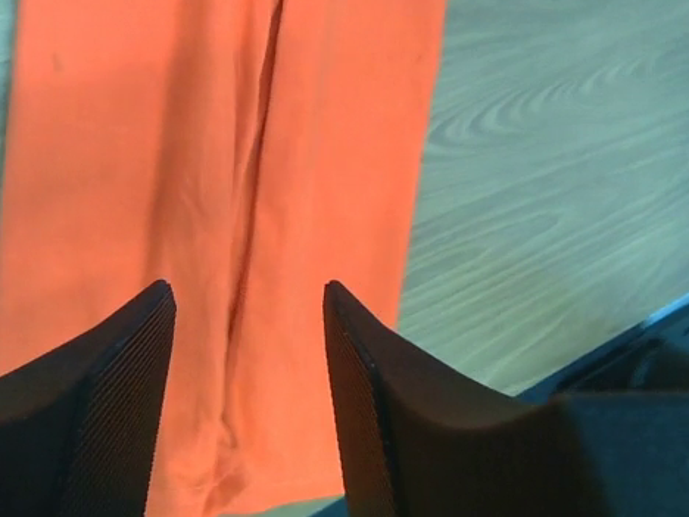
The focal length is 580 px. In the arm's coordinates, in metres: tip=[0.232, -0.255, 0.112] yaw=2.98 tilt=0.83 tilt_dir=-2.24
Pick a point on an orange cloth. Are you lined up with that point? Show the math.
Orange cloth: pixel (230, 21)
Going straight down, the gripper lands at: (136, 223)
Error right in the image ≈ 0.042 m
Error up in the image ≈ 0.083 m
Image right, in the arm's axes = (cos(yaw), sin(yaw)) = (cos(2.98), sin(2.98)) = (-0.987, 0.161)
Image up, in the arm's axes = (-sin(yaw), cos(yaw)) = (-0.161, -0.987)
Move = error right * image right + error up * image up = 0.042 * (-0.987, 0.161) + 0.083 * (-0.161, -0.987) = (-0.055, -0.075) m
New position = tip + move = (0.232, -0.255) + (-0.055, -0.075) = (0.177, -0.330) m
Length of the move = sqrt((-0.055)^2 + (-0.075)^2) = 0.093 m
Lined up (within 0.02 m)? 0.093 >= 0.02, so no
